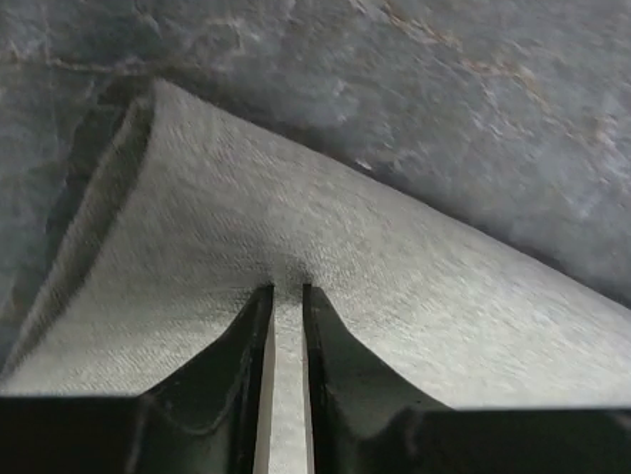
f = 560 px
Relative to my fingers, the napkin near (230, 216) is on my left.
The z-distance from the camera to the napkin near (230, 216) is 5.6 inches.
